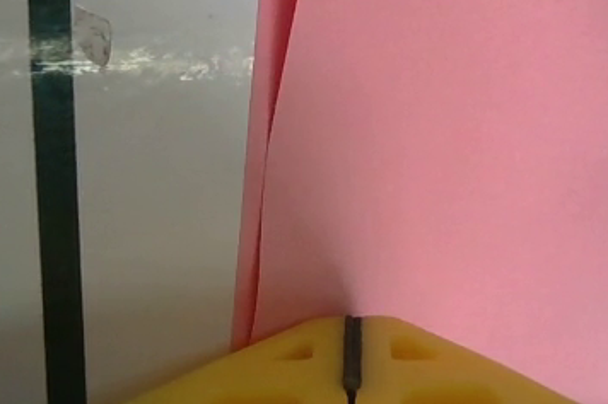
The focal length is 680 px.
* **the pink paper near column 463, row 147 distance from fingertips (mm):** 35
